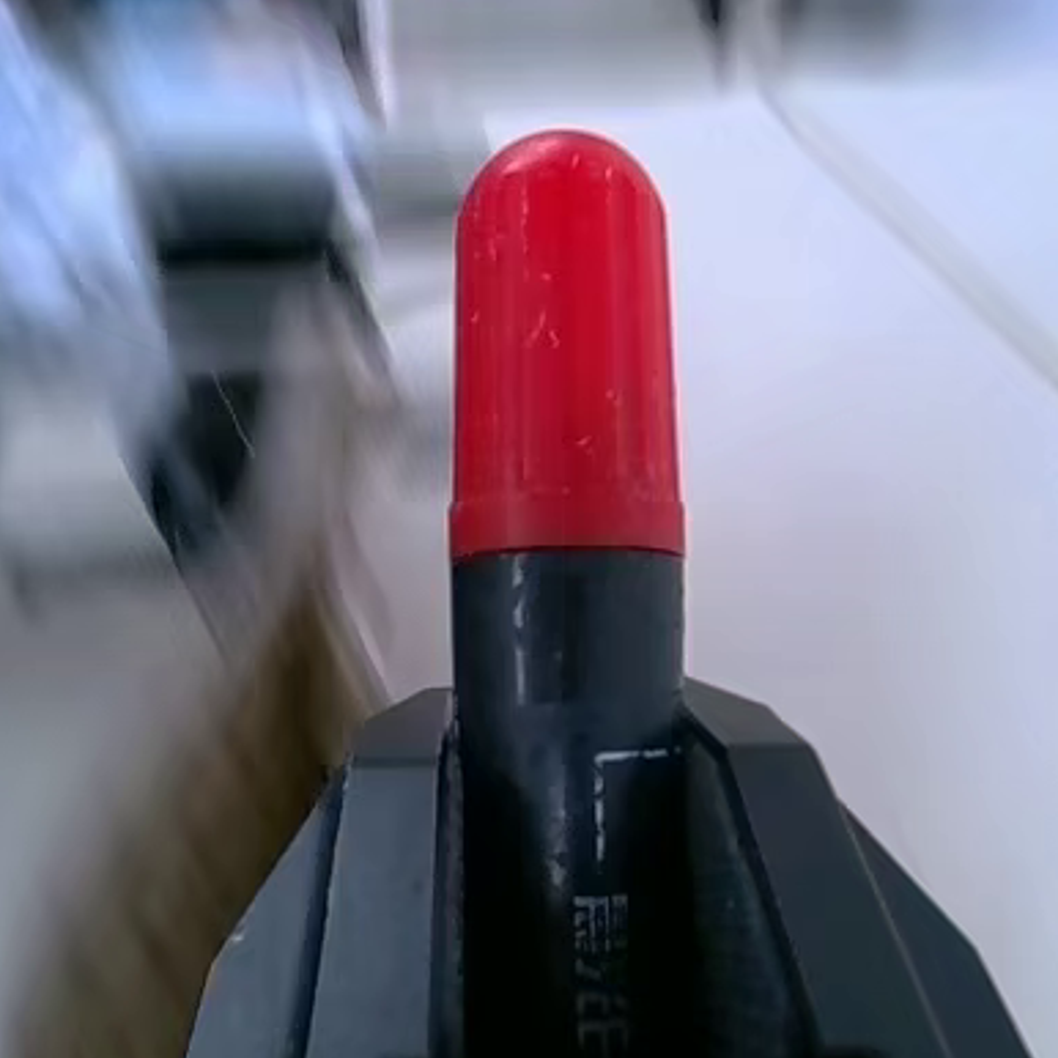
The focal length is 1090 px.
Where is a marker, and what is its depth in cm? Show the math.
Location: (563, 494)
Endpoints: (459, 714), (678, 710)
Apparent size = √((678 - 459)² + (714 - 710)²) = 219 px
Real size ≈ 1.6 cm
Depth = focal length · real size / apparent size = 1090 · 1.6 / 219 = 8.0 cm
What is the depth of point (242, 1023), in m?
0.060
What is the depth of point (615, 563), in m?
0.079
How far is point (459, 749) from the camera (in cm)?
8.3
